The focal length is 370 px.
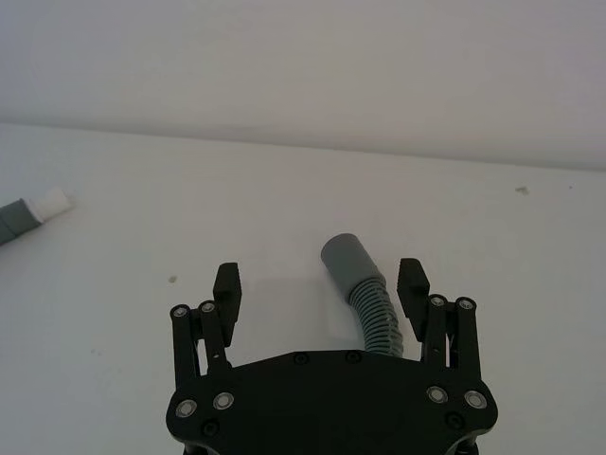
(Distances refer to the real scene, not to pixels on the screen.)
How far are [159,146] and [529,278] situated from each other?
348mm

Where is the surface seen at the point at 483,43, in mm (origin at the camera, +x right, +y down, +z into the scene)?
(134, -138, 277)

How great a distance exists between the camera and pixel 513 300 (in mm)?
239

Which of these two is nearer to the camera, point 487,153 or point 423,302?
point 423,302

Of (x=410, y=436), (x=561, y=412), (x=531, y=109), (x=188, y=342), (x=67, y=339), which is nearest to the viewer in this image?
(x=410, y=436)

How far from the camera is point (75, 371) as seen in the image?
228 mm

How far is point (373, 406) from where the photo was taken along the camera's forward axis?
0.101 metres

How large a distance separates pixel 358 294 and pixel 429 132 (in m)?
0.198

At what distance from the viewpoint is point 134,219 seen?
309 mm

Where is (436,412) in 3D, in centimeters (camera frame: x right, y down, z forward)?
(3.5, 4.9, 9.8)

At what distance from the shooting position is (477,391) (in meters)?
0.104

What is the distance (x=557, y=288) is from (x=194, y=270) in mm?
248

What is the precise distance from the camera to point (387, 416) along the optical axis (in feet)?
0.320

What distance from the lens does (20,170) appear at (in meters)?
0.372

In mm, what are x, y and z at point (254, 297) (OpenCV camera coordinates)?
(-35, 48, 255)

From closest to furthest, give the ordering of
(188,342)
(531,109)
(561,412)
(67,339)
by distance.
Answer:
1. (188,342)
2. (561,412)
3. (67,339)
4. (531,109)

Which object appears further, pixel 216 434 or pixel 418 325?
pixel 418 325

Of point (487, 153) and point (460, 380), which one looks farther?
point (487, 153)

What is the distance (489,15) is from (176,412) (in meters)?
0.309

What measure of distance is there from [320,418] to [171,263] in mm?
209

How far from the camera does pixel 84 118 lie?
43.2 cm

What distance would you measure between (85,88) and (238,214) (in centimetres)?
25.4

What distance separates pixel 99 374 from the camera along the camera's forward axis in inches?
8.91
